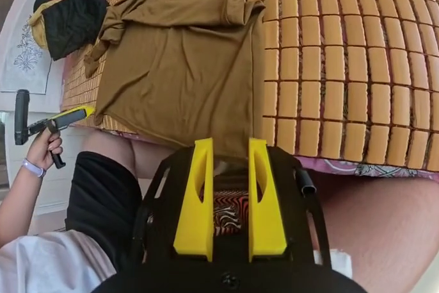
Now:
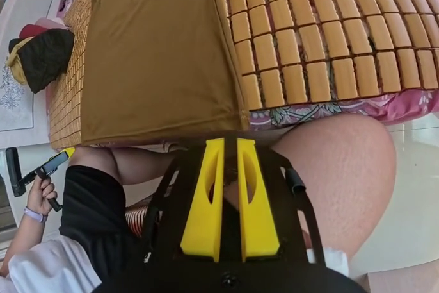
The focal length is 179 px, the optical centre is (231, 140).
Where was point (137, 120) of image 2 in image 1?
[188, 126]
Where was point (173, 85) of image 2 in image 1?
[252, 101]
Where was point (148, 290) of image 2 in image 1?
on the gripper
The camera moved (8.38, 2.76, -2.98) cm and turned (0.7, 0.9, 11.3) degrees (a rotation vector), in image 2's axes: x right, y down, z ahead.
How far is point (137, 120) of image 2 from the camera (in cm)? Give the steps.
Match in image 1: (188, 126)
Lens distortion: too large to triangulate
Depth by eye ≈ 25.1 cm
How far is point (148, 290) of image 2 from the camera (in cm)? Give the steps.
Match in image 1: it moves with the camera, so can't triangulate
Depth by eye ≈ 3.9 cm
